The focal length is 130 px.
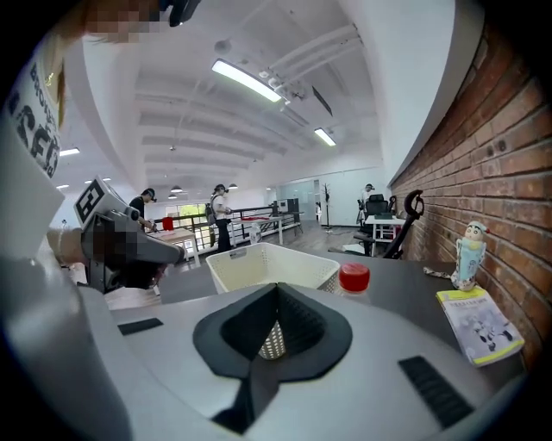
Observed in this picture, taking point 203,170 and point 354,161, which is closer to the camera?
point 354,161

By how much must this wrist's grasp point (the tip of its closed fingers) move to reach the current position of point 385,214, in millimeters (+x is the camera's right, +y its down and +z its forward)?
(1606, -123, 1506)

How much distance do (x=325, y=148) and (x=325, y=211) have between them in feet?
8.42

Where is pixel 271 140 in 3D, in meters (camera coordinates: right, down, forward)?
(-0.254, -3.174, 4.756)

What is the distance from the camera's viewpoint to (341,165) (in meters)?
4.38

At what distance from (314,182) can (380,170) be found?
8.791ft

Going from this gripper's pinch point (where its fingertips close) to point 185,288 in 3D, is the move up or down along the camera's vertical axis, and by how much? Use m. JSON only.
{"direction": "down", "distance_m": 0.251}

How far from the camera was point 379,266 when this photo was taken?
0.47 metres

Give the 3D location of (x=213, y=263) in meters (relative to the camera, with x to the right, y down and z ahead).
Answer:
(-0.230, 0.160, 0.425)

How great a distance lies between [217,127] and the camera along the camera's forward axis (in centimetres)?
333.5

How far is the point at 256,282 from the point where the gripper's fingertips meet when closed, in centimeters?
47.7

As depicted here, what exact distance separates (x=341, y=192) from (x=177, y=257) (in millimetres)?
5215

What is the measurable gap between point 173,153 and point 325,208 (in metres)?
6.47

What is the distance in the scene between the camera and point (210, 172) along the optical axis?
6014 millimetres

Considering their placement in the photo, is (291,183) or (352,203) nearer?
(352,203)

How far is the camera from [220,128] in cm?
342.9

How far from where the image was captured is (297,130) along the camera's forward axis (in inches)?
152.62

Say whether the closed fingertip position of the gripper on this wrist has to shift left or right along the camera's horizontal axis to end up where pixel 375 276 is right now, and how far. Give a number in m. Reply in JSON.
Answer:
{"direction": "right", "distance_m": 0.390}

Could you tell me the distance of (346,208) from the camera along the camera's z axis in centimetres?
453.9

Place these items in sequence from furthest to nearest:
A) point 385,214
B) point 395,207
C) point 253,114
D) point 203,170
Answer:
point 203,170 > point 253,114 > point 395,207 > point 385,214

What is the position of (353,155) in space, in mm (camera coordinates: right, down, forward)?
(2725, -2318, 4028)

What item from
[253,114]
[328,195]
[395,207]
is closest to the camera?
[395,207]

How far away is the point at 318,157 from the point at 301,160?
0.83 meters

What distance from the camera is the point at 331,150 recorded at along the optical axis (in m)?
4.53

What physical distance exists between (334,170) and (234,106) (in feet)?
13.03

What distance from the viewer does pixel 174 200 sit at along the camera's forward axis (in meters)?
5.47
